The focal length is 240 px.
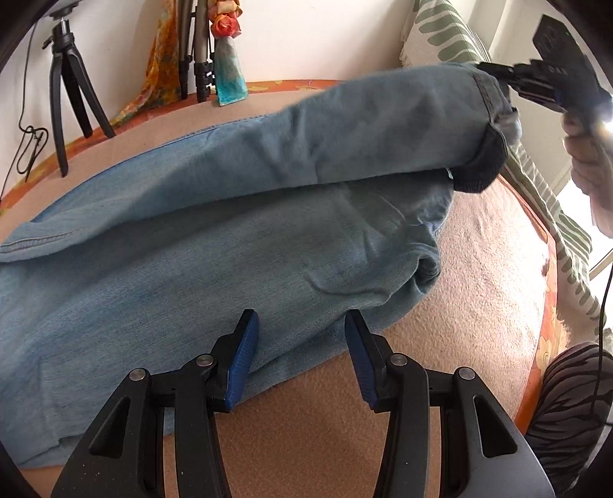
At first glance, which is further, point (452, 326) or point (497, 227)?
point (497, 227)

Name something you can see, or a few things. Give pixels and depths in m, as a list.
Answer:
- beige blanket [479, 287]: 0.169 m

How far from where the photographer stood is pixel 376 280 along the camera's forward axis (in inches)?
5.47

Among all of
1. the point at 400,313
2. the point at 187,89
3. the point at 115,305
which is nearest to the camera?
the point at 115,305

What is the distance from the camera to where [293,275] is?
139 millimetres

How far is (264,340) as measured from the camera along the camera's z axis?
0.116m

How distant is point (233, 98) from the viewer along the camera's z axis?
275 mm

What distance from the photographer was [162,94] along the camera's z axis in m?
0.258

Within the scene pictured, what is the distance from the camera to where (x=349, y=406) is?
0.107 meters

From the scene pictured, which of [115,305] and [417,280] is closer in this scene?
[115,305]

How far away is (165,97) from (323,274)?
0.368 metres

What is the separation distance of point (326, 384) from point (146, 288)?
4.59 inches

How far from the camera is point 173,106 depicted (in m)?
0.266

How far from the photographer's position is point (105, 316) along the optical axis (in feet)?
0.335

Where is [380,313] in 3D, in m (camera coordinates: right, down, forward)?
(0.050, 0.037, 0.140)

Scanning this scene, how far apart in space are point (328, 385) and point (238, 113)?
0.306m

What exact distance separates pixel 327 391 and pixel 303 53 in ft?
1.903

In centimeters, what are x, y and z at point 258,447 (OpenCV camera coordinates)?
(-2.1, 9.7, 8.8)
